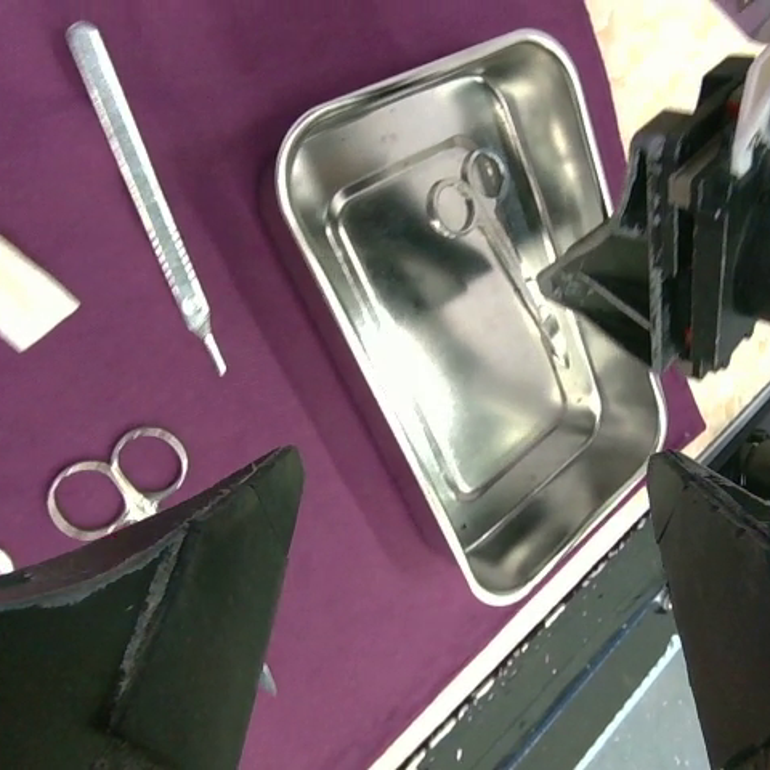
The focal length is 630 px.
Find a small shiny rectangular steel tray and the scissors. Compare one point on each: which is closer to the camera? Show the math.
Small shiny rectangular steel tray: pixel (440, 183), depth ≈ 30.3 cm
Scissors: pixel (151, 498), depth ≈ 24.1 cm
Depths: 24.1 < 30.3
Closer: scissors
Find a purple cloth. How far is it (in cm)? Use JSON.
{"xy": [379, 621], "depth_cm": 31.7}
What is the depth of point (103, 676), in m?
0.07
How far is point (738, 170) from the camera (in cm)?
18.6
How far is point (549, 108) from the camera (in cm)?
30.7
